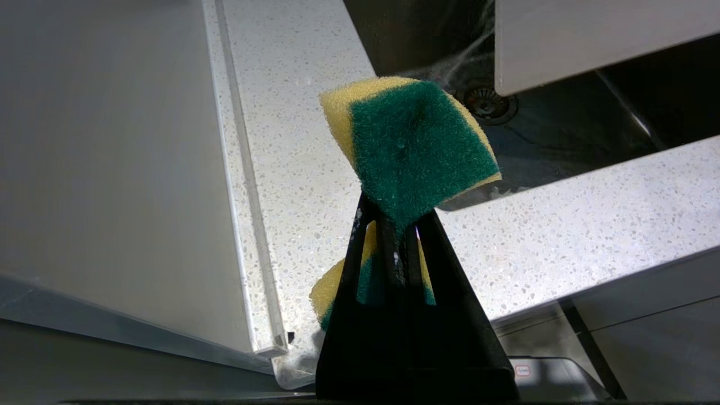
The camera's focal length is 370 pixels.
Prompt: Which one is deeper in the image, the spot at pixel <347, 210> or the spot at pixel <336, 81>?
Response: the spot at pixel <336, 81>

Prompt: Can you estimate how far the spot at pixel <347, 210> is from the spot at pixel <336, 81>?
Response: 6.5 inches

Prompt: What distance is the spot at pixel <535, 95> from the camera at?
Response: 27.8 inches

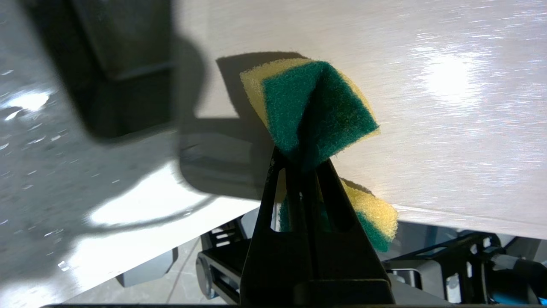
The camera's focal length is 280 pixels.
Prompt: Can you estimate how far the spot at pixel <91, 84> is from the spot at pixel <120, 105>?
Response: 0.8 inches

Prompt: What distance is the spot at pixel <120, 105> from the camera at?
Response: 7.5 inches

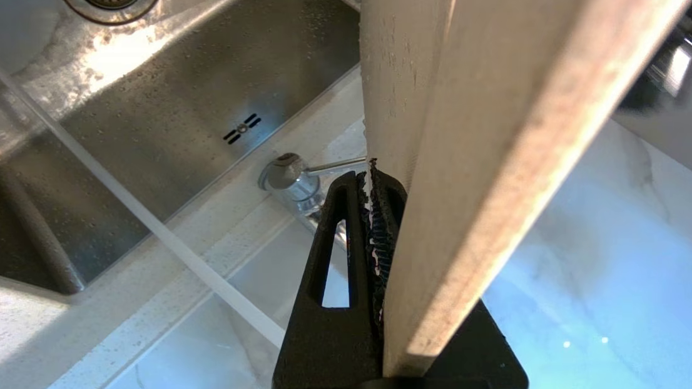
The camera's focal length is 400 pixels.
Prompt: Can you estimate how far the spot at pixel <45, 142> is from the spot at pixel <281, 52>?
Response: 12.0 inches

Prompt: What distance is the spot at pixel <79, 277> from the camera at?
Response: 15.9 inches

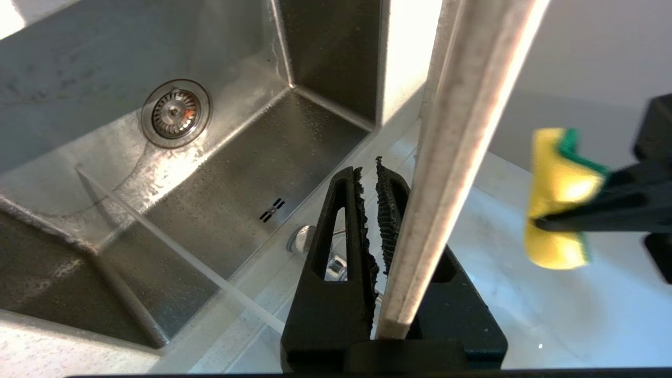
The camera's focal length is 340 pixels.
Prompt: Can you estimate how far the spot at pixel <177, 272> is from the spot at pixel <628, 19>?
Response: 29.3 inches

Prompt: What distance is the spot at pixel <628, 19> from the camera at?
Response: 17.8 inches

